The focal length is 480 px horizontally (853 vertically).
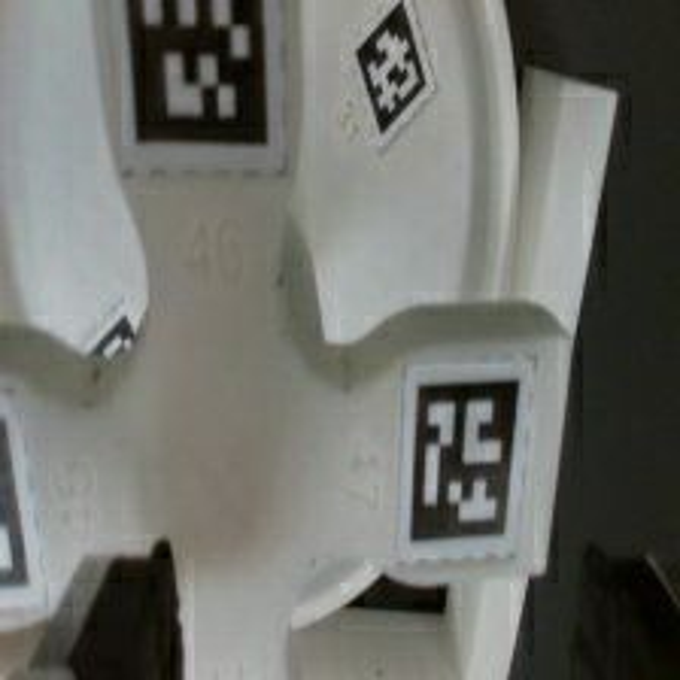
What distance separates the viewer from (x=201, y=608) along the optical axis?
3.60 inches

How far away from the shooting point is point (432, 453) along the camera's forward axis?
0.090m

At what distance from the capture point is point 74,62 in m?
0.168

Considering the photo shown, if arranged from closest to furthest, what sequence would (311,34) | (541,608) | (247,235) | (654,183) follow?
(247,235)
(311,34)
(654,183)
(541,608)

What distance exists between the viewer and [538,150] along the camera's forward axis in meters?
0.177

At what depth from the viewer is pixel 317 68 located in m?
0.179

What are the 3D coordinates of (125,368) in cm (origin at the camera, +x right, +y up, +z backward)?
(-3.7, -0.3, -8.2)

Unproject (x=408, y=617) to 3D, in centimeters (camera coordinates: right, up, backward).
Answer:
(3.1, -7.9, -23.7)

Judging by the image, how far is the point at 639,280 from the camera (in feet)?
0.709

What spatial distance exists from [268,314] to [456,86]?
130 mm

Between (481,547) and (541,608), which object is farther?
(541,608)

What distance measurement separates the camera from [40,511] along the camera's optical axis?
8.4cm

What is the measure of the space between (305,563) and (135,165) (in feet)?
0.162

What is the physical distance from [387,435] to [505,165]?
4.58 inches

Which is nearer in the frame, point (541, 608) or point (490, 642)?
point (490, 642)

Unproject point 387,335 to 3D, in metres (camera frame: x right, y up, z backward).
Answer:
(0.008, 0.000, -0.089)

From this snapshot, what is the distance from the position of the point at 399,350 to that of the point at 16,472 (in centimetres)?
6.7

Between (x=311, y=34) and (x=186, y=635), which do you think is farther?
(x=311, y=34)

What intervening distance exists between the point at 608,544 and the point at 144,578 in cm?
24.5

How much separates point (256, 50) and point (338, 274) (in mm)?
126

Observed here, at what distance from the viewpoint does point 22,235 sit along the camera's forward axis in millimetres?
178

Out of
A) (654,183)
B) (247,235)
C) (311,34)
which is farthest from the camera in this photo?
(654,183)

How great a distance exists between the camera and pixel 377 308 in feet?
0.663
